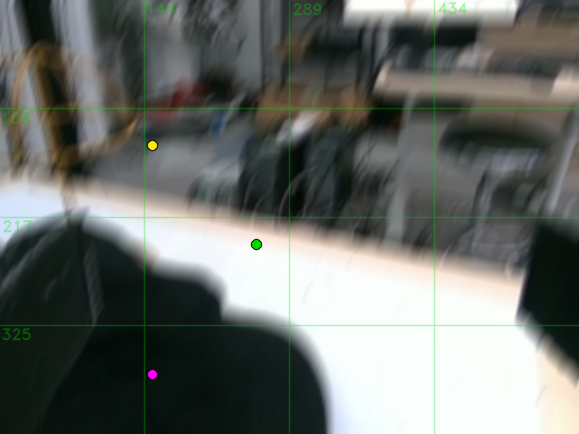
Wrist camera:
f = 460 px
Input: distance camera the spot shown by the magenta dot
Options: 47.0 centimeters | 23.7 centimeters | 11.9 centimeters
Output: 23.7 centimeters
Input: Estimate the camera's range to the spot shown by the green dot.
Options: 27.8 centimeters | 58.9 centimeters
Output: 58.9 centimeters
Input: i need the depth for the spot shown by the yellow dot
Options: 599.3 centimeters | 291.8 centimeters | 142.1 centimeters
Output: 291.8 centimeters
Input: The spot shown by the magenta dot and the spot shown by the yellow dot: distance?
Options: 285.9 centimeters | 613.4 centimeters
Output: 285.9 centimeters
